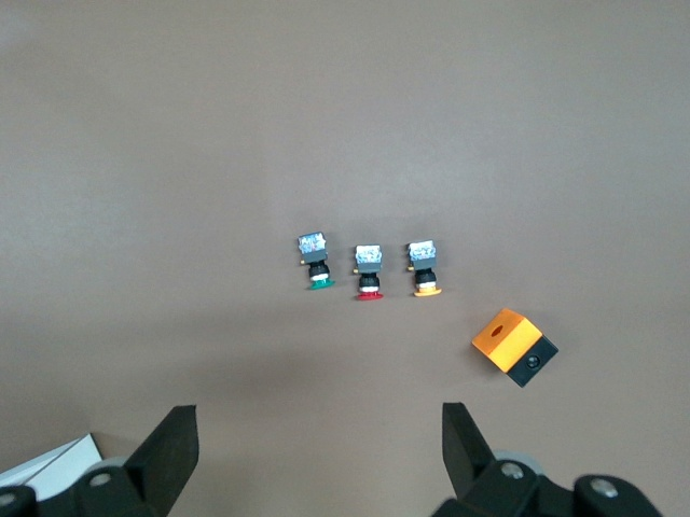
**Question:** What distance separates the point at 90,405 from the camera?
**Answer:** I'd estimate 62.1 centimeters.

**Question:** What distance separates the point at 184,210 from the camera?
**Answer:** I'd estimate 60.5 centimeters.

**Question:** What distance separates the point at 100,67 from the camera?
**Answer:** I'd estimate 59.0 centimeters.

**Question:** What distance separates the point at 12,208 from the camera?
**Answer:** I'd estimate 60.2 centimeters.

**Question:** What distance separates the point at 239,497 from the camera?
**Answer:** I'd estimate 63.3 centimeters.

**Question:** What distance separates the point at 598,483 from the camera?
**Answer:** I'd estimate 9.7 centimeters.

